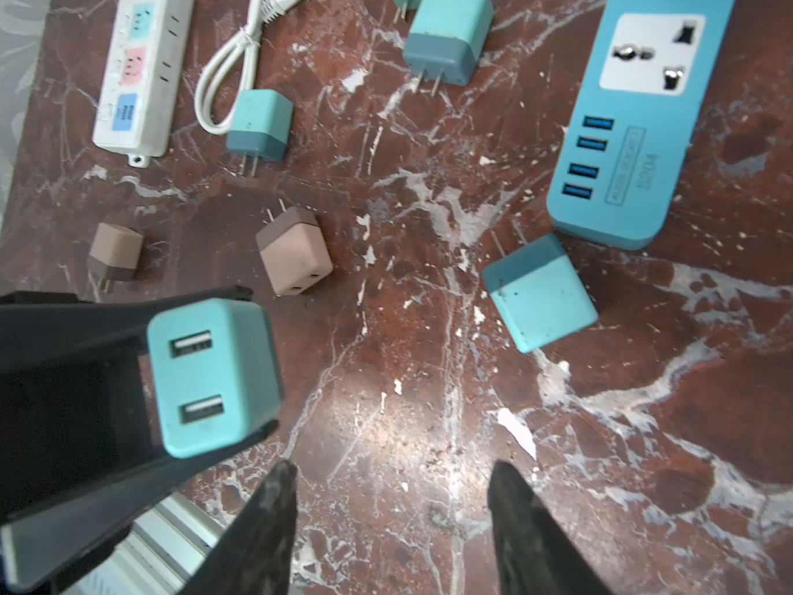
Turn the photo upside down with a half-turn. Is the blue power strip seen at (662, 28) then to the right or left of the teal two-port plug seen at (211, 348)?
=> left
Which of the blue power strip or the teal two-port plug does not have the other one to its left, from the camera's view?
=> the teal two-port plug
